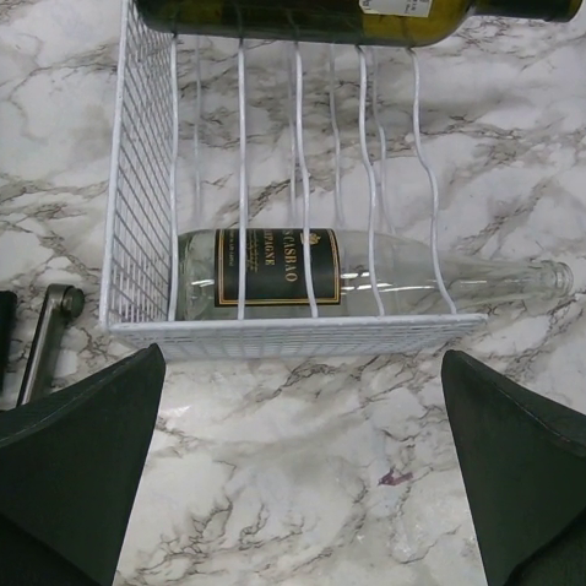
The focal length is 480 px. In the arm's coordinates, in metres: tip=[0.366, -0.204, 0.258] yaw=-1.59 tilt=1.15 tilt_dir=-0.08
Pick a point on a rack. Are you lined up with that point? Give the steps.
Rack: at (296, 331)
Where the gripper would land if it went straight down: (276, 407)
Gap right in the image ≈ 0.005 m
Gap up in the image ≈ 0.032 m
Image right, in the arm's axes = (cos(yaw), sin(yaw)) = (cos(-1.59), sin(-1.59)) = (-0.019, -1.000)
Image up, in the arm's axes = (-sin(yaw), cos(yaw)) = (1.000, -0.019)
Move = gap right × image right + gap up × image up = 0.005 × (-0.019, -1.000) + 0.032 × (1.000, -0.019) = (0.032, -0.006) m
New position = tip + move = (0.366, -0.204) + (0.032, -0.006) = (0.398, -0.210) m
Length of the move = √(0.032² + (-0.006)²) = 0.033 m
Lined up (within 0.02 m)? 0.033 ≥ 0.02, so no
